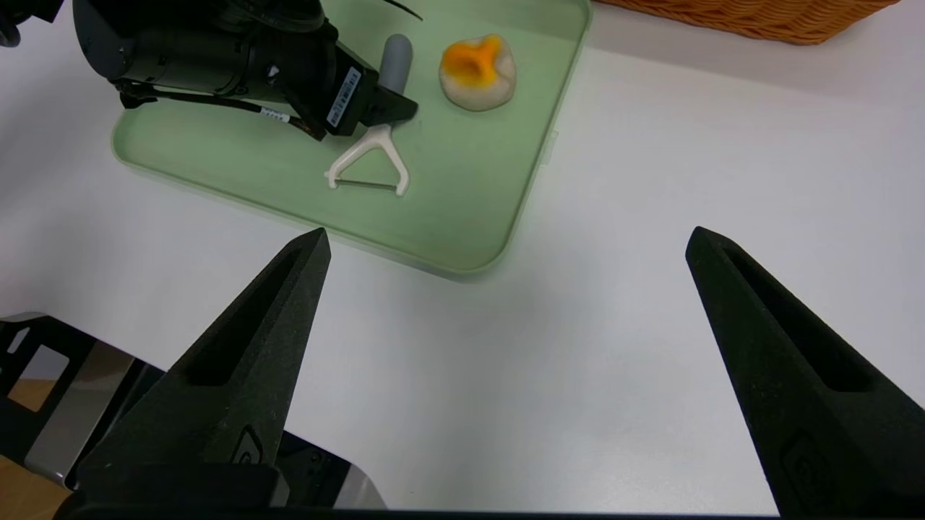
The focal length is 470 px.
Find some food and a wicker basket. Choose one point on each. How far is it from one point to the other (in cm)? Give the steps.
Food: pixel (477, 66), depth ≈ 34.7 cm
Wicker basket: pixel (804, 22), depth ≈ 33.4 cm
Gap in the image plane ≈ 23.7 cm
Depth gap = 34.7 − 33.4 = 1.3 cm
Distance = √(gap in the image plane² + depth gap²) = √(23.7² + 1.3²) = 23.7 cm
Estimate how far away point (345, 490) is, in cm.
31.8
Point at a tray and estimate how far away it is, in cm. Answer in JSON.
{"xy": [220, 149], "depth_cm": 41.2}
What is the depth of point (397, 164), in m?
0.373
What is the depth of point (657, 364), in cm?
30.9
